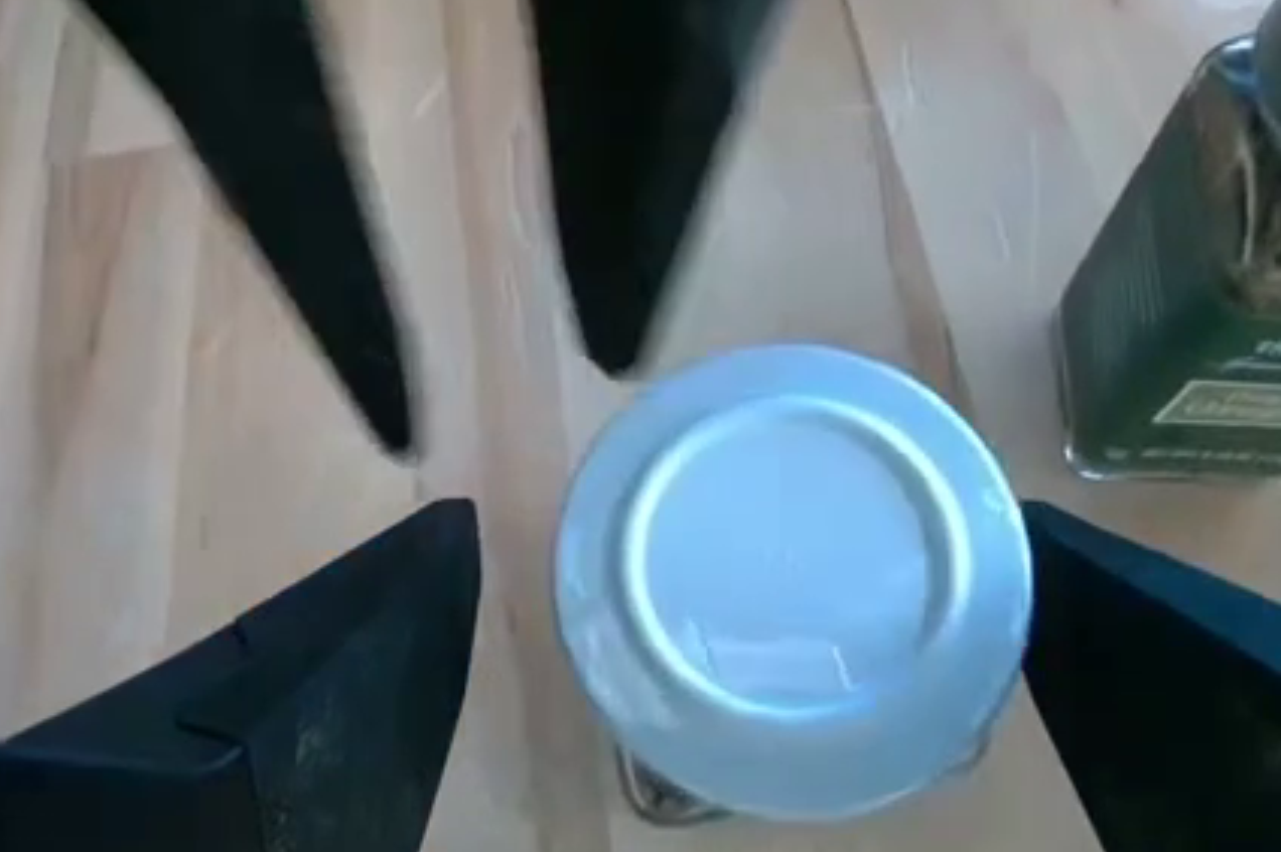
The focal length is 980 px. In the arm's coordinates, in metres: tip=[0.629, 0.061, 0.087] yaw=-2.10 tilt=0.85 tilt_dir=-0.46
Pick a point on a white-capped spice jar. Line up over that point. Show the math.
White-capped spice jar: at (793, 578)
Where the gripper would land: (747, 537)
Error right in the picture ≈ 0.003 m
Error up in the picture ≈ -0.010 m
Picture right, in the arm's axes = (cos(yaw), sin(yaw)) = (cos(-2.10), sin(-2.10)) = (-0.505, -0.863)
Picture up, in the arm's axes = (-sin(yaw), cos(yaw)) = (0.863, -0.505)
Move = error right × picture right + error up × picture up = 0.003 × (-0.505, -0.863) + (-0.010) × (0.863, -0.505) = (-0.010, 0.002) m
Target = tip + move = (0.629, 0.061) + (-0.010, 0.002) = (0.619, 0.063) m
Distance to move = √((-0.010)² + 0.002²) = 0.010 m
Lined up before moving (within 0.02 m)? 0.010 < 0.02, so yes
